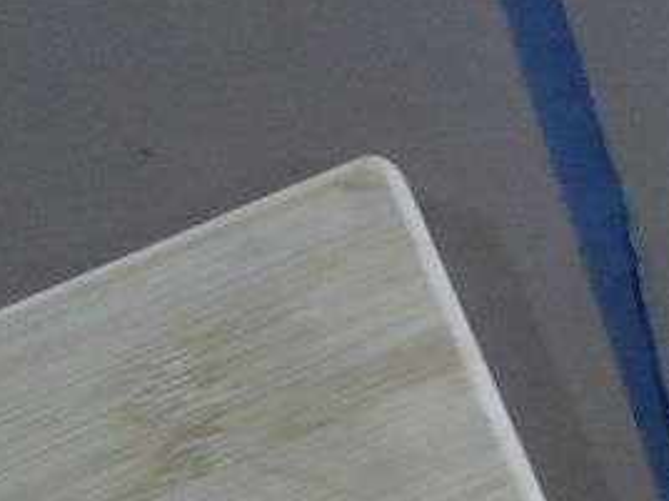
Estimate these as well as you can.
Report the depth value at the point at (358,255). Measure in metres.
Maybe 0.173 metres.
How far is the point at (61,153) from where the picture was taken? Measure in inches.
That's 7.7 inches.
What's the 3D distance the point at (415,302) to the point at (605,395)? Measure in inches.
It's about 1.4 inches.
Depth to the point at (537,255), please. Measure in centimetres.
The camera is 18.4 centimetres from the point at (537,255).
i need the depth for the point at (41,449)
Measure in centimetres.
Its depth is about 17.2 centimetres.
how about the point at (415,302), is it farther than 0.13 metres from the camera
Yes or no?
Yes.
